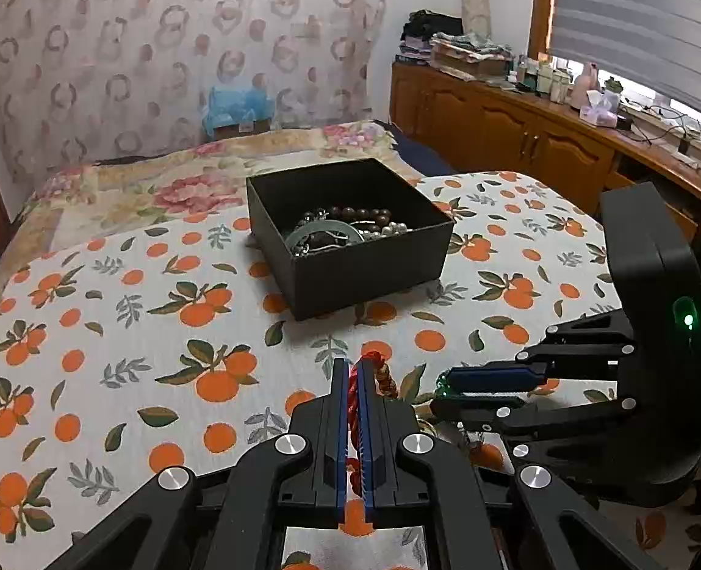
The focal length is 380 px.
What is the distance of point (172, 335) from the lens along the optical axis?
245mm

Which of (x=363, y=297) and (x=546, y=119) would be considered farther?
(x=546, y=119)

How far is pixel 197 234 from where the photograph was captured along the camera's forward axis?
339mm

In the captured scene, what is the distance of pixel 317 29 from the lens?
5.722 ft

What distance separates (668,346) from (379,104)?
7.958 ft

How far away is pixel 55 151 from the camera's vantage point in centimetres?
147.0

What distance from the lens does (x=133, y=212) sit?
945 mm

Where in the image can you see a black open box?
(353, 240)

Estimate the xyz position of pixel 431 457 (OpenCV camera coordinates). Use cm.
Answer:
(1.8, 3.8, 7.5)

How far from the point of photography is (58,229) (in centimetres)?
79.8

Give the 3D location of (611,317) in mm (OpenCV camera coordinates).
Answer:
(150, 19, 178)

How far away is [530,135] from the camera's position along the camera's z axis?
1375mm

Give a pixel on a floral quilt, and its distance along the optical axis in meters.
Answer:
(169, 173), 1.149 meters

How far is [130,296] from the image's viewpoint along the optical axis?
0.27m

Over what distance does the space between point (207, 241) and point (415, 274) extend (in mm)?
192

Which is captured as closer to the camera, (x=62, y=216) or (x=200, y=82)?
(x=62, y=216)

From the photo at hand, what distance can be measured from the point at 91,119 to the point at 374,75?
1683 millimetres

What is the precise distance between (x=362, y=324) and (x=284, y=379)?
0.07 metres
